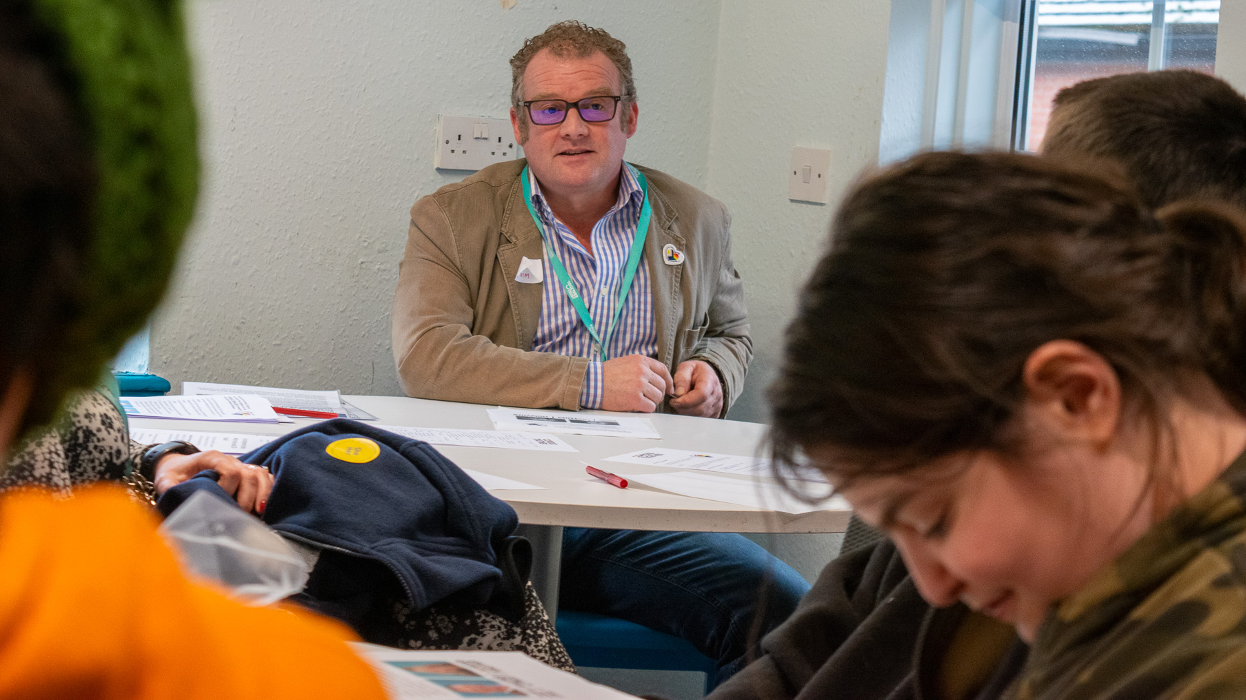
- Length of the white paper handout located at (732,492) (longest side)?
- 0.26 m
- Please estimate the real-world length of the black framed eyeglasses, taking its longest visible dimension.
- 0.14 m
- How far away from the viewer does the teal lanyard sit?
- 2.92 m
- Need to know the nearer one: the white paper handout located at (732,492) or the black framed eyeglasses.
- the white paper handout
